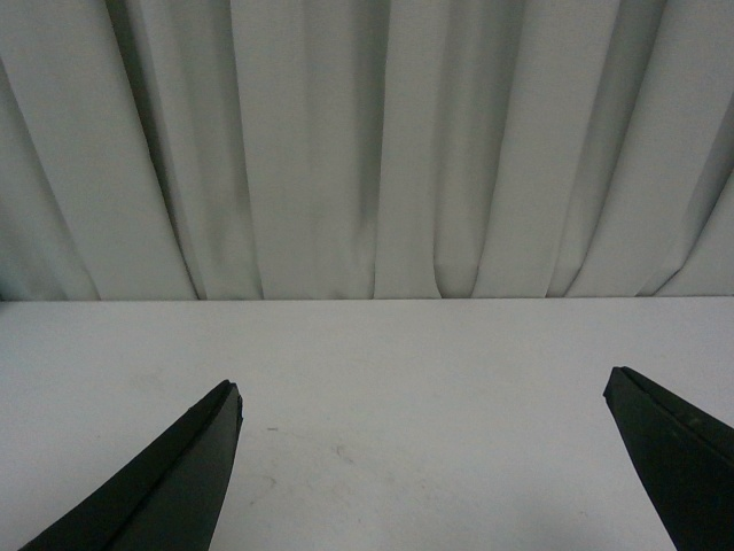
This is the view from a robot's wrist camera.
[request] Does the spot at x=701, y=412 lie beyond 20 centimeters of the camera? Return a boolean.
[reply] false
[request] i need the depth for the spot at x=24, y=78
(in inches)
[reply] Its depth is about 17 inches.
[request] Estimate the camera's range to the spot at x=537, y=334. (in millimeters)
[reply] Looks like 537 millimeters.
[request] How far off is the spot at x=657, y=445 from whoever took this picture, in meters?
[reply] Estimated at 0.08 meters.
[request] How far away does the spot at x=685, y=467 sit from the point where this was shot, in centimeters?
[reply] Close to 8 centimeters.
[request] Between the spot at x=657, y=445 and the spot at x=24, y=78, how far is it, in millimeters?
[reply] It comes to 557 millimeters.
